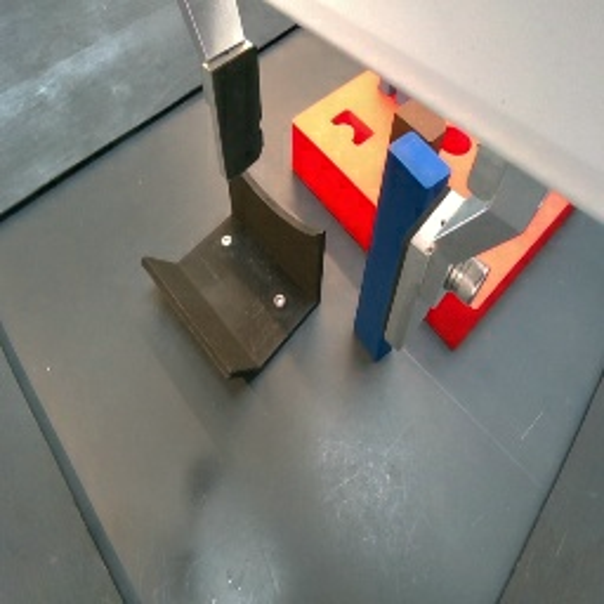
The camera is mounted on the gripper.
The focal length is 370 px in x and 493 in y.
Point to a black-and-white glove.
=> I'd need a view that shows the black-and-white glove, and this one doesn't.
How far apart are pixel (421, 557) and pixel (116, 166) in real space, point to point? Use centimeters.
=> Best guess: 42.3 centimeters.
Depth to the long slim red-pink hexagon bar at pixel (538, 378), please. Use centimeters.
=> I can't see the long slim red-pink hexagon bar here.
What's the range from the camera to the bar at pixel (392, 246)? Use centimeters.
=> Estimated at 23.8 centimeters.
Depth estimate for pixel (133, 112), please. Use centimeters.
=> 44.6 centimeters.
